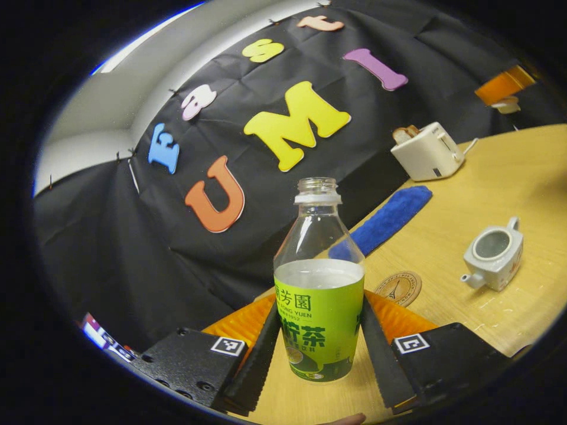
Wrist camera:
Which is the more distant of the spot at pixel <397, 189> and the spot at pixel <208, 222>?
spot at pixel <208, 222>
